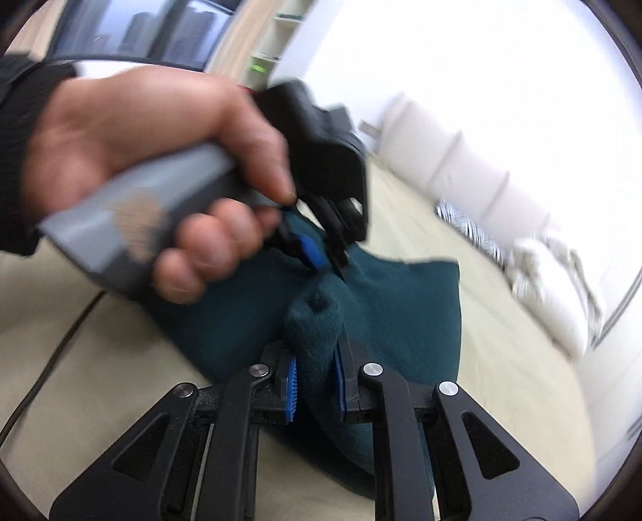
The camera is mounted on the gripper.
measured depth of the surface at (425,188): 5 feet.
the surface at (477,212) camera range: 5 feet.
the surface at (320,91) depth: 5 feet.
the surface at (387,138) z-depth: 5 feet.
